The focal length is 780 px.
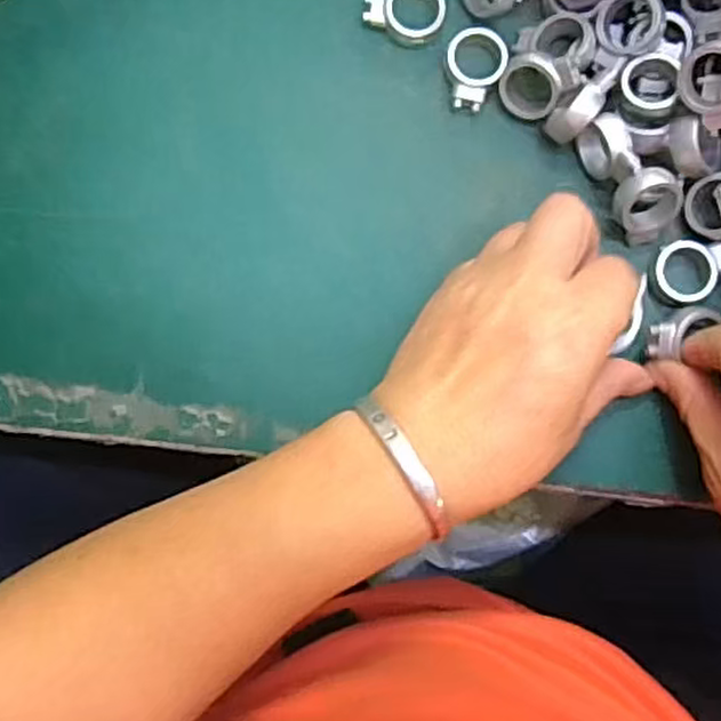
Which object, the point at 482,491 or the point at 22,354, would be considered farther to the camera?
the point at 22,354

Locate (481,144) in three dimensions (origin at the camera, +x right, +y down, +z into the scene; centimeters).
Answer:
(5.2, -9.2, 33.2)

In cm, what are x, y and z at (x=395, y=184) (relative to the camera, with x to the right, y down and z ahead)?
(1.5, -7.4, 33.1)

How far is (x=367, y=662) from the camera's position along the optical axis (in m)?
0.32

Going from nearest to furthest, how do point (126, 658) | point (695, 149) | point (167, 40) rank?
point (126, 658) → point (695, 149) → point (167, 40)

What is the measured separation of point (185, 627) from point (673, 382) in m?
0.20

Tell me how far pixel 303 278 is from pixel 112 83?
4.61 inches

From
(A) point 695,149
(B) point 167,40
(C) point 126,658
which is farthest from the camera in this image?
(B) point 167,40

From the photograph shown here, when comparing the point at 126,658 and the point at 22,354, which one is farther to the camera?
the point at 22,354

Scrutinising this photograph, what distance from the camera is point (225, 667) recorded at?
26.0 centimetres

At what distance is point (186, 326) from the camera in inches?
12.86

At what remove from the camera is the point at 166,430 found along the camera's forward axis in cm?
32.3

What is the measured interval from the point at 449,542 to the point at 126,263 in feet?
1.05

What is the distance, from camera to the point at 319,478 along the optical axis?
25.6cm

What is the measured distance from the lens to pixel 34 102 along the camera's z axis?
335mm

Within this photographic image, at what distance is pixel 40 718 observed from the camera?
0.23 meters

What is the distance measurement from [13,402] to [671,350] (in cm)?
26.6

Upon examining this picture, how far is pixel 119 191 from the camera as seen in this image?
0.33 m

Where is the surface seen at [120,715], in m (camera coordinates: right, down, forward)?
(-0.074, 0.110, 0.245)

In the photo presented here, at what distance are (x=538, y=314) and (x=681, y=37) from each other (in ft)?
0.49

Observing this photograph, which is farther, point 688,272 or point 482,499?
point 688,272

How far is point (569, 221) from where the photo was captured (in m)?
0.28

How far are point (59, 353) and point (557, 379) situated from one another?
0.20 m
